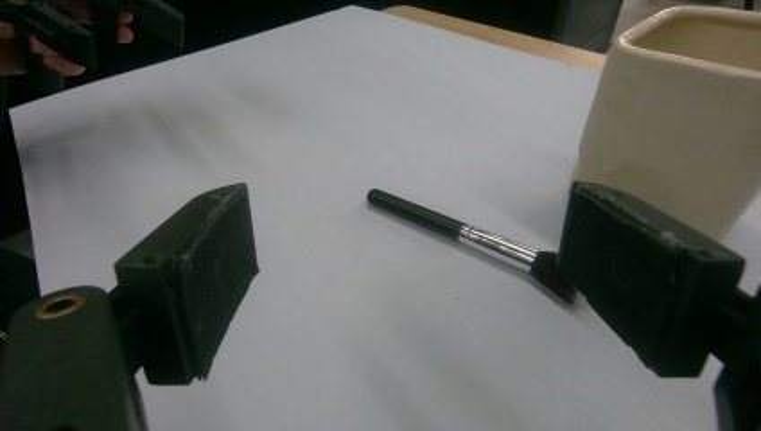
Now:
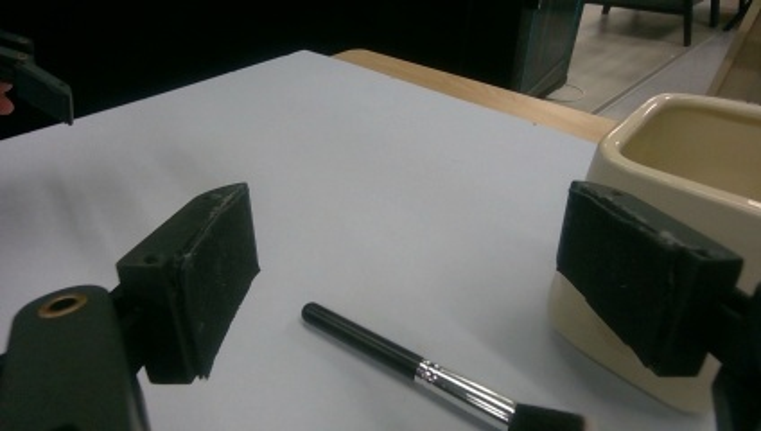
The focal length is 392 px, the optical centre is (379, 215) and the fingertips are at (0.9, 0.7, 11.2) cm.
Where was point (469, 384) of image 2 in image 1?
[501, 239]
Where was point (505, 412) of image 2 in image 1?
[529, 257]
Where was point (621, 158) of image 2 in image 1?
[633, 48]
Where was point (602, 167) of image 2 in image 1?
[614, 56]
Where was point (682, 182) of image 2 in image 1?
[691, 60]
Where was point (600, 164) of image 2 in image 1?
[613, 53]
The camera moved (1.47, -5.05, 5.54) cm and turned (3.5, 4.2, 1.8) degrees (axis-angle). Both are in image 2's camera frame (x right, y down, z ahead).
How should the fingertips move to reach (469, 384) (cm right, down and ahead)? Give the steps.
Match in image 1: (501, 239)
Lens distortion: small
With the camera's turn undone = (501, 239) rotated by (-3.5, -4.2, -1.8) degrees = (472, 259)
Shift in y = 259 - 384 = -125 px
Pixels from centre = 259 - 215 = 44 px
Depth = (focal length * move down - pixels from centre * move ahead) / shift = (392 * (-5.05) - 44 * 5.54) / (-125) = (-1979.6 - 243.76) / (-125) = -2223.36 / (-125) = 17.8 cm
Right of the camera = (x - centre x) * depth / focal length = (469 - 379) * 17.8 / 392 = 4.1 cm
Down from the camera = (y - centre y) * depth / focal length = (384 - 215) * 17.8 / 392 = 7.7 cm
Offset = (right, down, depth) - fingertips = (4.1, 7.7, 17.8) - (0.9, 0.7, 11.2) = (3.2, 7.0, 6.6) cm
Would closing now pinch that exact spot? no
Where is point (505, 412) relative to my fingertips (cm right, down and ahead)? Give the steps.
Match in image 1: (529, 257)
Lens distortion: small
With the camera's turn undone = (529, 257) rotated by (-3.5, -4.2, -1.8) degrees = (500, 276)
Shift in y = 276 - 412 = -136 px
Pixels from centre = 276 - 215 = 61 px
Depth = (focal length * move down - pixels from centre * move ahead) / shift = (392 * (-5.05) - 61 * 5.54) / (-136) = (-1979.6 - 337.94) / (-136) = -2317.54 / (-136) = 17.0 cm
Right of the camera = (x - centre x) * depth / focal length = (505 - 379) * 17.0 / 392 = 5.5 cm
Down from the camera = (y - centre y) * depth / focal length = (412 - 215) * 17.0 / 392 = 8.5 cm
Offset = (right, down, depth) - fingertips = (5.5, 8.5, 17.0) - (0.9, 0.7, 11.2) = (4.6, 7.8, 5.8) cm
Would closing now pinch that exact spot? no
